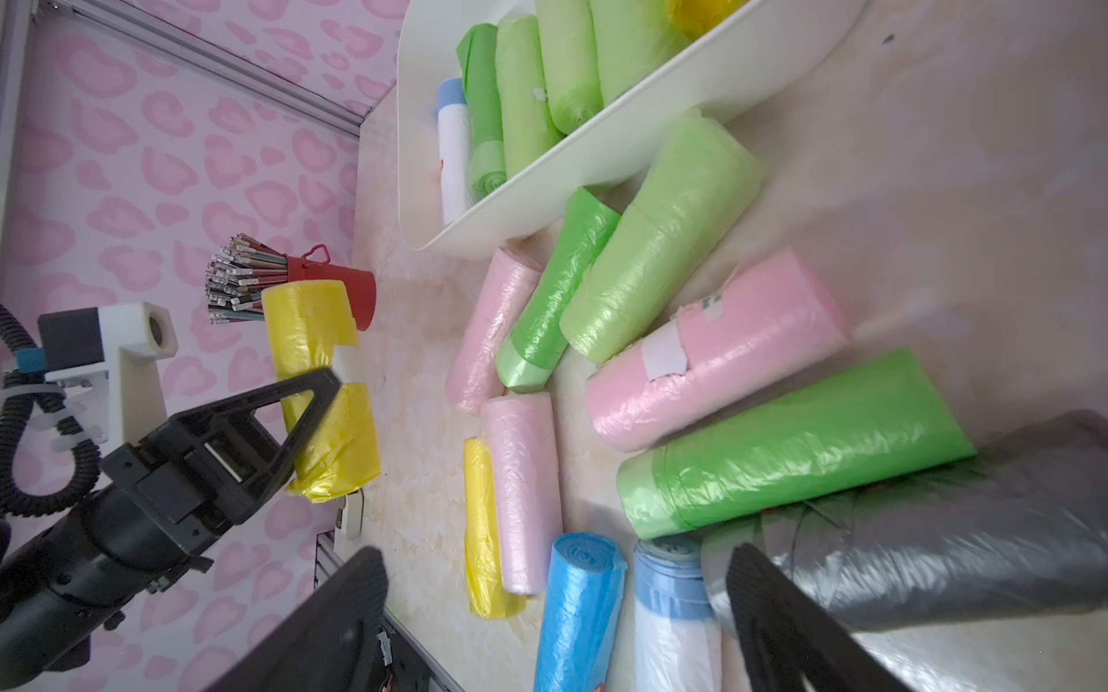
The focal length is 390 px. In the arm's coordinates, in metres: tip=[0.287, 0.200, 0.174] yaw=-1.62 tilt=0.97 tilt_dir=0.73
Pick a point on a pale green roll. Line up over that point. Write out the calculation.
Pale green roll: pixel (532, 133)
Spot straight below the gripper: (740, 498)
Error right in the picture ≈ -0.127 m
Error up in the picture ≈ 0.231 m
Picture right, in the arm's axes = (cos(yaw), sin(yaw)) = (cos(-1.62), sin(-1.62)) = (-0.049, -0.999)
Picture up, in the arm's axes = (-sin(yaw), cos(yaw)) = (0.999, -0.049)
Move = error right × picture right + error up × picture up = -0.127 × (-0.049, -0.999) + 0.231 × (0.999, -0.049) = (0.237, 0.116) m
Target = tip + move = (0.287, 0.200) + (0.237, 0.116) = (0.524, 0.316) m
Length of the move = √(0.237² + 0.116²) = 0.264 m
Already lined up (within 0.02 m)? 0.264 ≥ 0.02, so no
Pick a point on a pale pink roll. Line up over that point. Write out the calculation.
Pale pink roll: pixel (756, 333)
Spot straight below the gripper: (740, 498)
Error right in the picture ≈ 0.016 m
Error up in the picture ≈ 0.069 m
Picture right, in the arm's axes = (cos(yaw), sin(yaw)) = (cos(-1.62), sin(-1.62)) = (-0.049, -0.999)
Picture up, in the arm's axes = (-sin(yaw), cos(yaw)) = (0.999, -0.049)
Move = error right × picture right + error up × picture up = 0.016 × (-0.049, -0.999) + 0.069 × (0.999, -0.049) = (0.068, -0.019) m
Target = tip + move = (0.287, 0.200) + (0.068, -0.019) = (0.355, 0.181) m
Length of the move = √(0.068² + (-0.019)²) = 0.071 m
Already lined up (within 0.02 m)? 0.071 ≥ 0.02, so no
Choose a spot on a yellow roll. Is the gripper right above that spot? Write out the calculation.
Yellow roll: pixel (494, 604)
Spot straight below the gripper: (740, 498)
Error right in the picture ≈ -0.189 m
Error up in the picture ≈ -0.100 m
Picture right, in the arm's axes = (cos(yaw), sin(yaw)) = (cos(-1.62), sin(-1.62)) = (-0.049, -0.999)
Picture up, in the arm's axes = (-sin(yaw), cos(yaw)) = (0.999, -0.049)
Move = error right × picture right + error up × picture up = -0.189 × (-0.049, -0.999) + (-0.100) × (0.999, -0.049) = (-0.091, 0.194) m
Target = tip + move = (0.287, 0.200) + (-0.091, 0.194) = (0.196, 0.394) m
Length of the move = √((-0.091)² + 0.194²) = 0.214 m
Lined up (within 0.02 m)? 0.214 ≥ 0.02, so no
